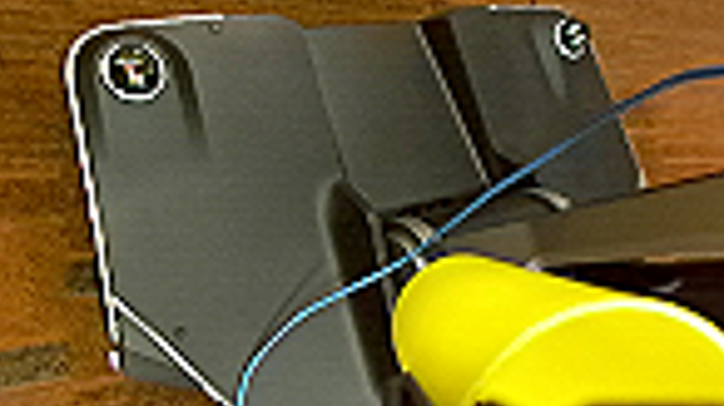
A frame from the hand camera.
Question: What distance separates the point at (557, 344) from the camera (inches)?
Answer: Approx. 6.5 inches

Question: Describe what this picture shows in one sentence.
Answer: A dark grey plate-like part lies on a brown wood-grain surface, with a thin cable running across it and a rounded yellow object at the lower right.

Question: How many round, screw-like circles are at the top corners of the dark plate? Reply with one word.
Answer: Two

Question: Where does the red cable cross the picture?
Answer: The cable is blue, not red.

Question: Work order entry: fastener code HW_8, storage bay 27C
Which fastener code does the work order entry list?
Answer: The fastener code listed is HW_8.

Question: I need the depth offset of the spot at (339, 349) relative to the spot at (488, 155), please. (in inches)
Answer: Approx. -5.5 inches

